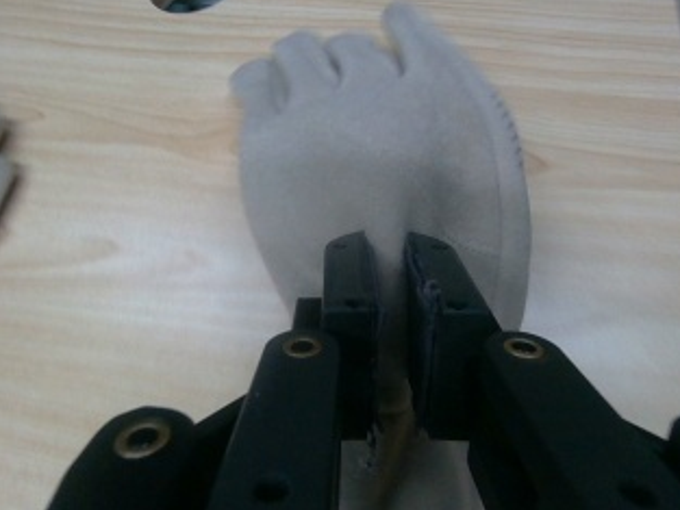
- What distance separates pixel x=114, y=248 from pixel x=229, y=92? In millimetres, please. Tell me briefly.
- Around 89 mm, point to point.
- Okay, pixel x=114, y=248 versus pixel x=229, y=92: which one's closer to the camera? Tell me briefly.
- Looks like pixel x=114, y=248.
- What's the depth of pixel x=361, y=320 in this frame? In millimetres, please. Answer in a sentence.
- It's 77 mm away.
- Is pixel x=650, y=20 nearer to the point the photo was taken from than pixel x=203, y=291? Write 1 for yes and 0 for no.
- 0
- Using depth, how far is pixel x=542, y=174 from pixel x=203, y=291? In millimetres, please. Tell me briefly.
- About 138 mm apart.
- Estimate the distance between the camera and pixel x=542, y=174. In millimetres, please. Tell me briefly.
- Somewhere near 185 mm.
